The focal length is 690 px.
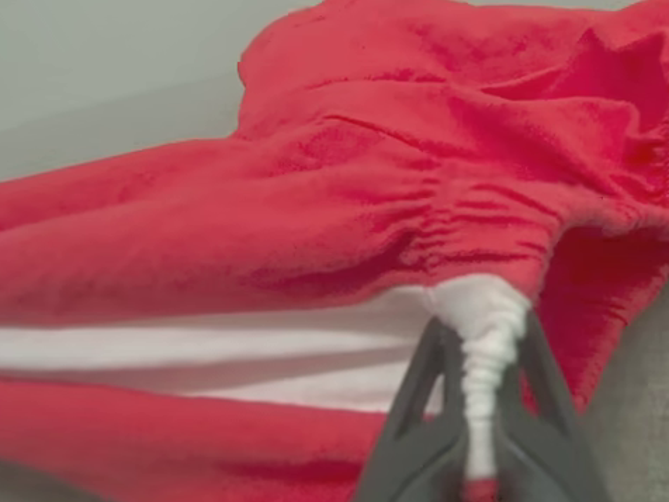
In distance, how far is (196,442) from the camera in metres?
0.15

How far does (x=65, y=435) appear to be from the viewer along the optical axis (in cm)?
16.9

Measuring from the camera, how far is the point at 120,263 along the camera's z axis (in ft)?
0.56

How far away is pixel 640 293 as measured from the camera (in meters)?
0.14

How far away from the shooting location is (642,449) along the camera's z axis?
0.466 feet

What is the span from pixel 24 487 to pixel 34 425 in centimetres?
6.5

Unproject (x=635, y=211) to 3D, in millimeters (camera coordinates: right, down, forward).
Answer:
(65, -9, 141)

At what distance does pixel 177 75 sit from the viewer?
966 mm

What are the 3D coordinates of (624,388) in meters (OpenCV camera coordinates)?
(0.068, 0.033, 0.155)

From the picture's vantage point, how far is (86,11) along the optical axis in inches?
37.61

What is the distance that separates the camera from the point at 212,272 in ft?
0.51

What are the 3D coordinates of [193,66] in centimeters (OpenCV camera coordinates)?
(-17.7, -23.7, 94.6)

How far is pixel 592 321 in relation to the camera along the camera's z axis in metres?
0.14
